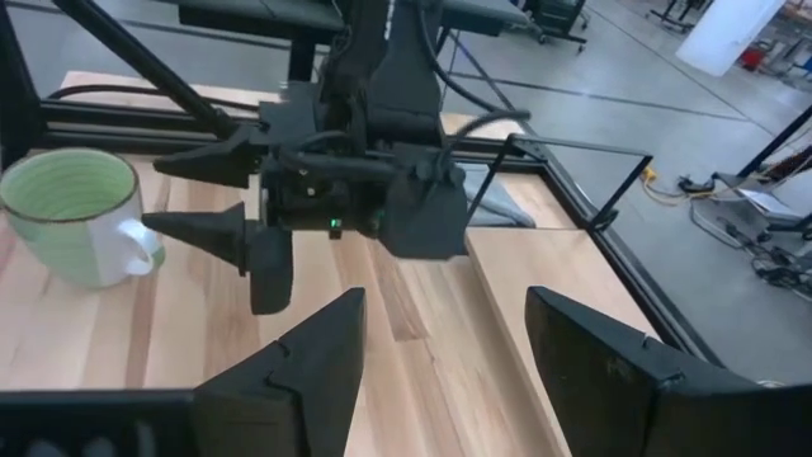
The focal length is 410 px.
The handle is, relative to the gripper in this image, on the left.
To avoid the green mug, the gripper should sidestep right.
